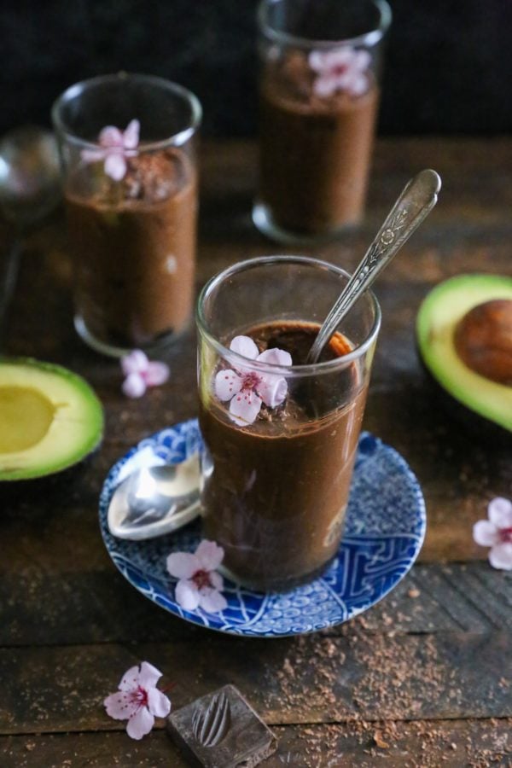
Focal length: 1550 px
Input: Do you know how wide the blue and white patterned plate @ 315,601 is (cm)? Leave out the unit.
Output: 11.0
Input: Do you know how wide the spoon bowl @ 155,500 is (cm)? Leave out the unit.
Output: 2.5
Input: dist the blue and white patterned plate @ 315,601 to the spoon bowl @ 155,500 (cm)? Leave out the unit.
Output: 7.0
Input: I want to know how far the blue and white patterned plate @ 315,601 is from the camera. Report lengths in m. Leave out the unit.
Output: 0.532
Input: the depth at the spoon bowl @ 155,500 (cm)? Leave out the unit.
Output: 55.7
